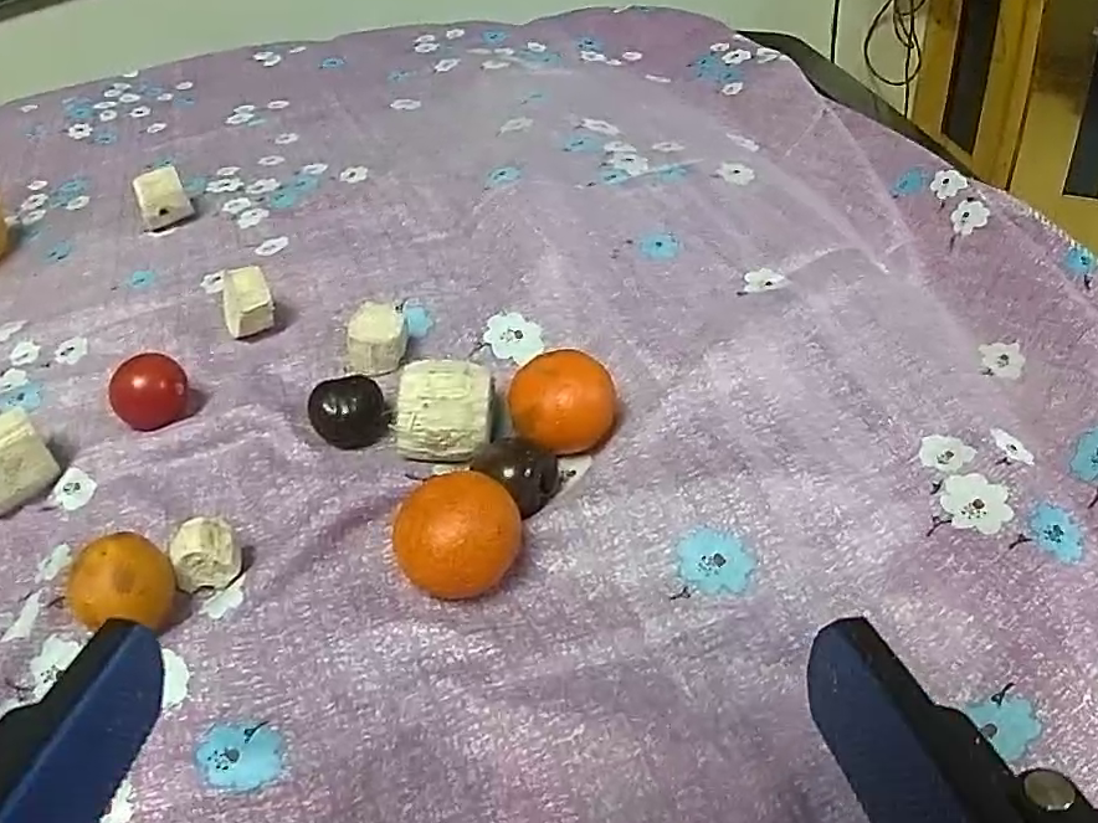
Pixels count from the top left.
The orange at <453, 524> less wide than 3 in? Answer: Yep.
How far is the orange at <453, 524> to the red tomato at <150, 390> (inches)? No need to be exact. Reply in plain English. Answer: The distance of the orange at <453, 524> from the red tomato at <150, 390> is about 5 in.
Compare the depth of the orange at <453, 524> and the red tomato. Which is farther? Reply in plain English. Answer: Checking the orange at <453, 524> against the red tomato, the farther from the camera turns out to be the red tomato.
